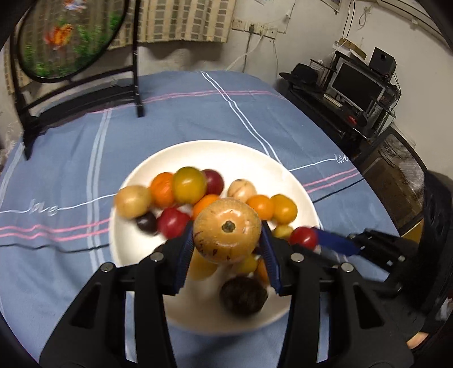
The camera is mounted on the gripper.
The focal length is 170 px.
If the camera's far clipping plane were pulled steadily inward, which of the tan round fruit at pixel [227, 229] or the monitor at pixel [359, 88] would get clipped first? the monitor
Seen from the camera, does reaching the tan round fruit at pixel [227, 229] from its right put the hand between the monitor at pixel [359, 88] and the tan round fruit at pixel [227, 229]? yes
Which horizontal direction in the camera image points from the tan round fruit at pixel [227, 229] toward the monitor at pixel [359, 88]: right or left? right
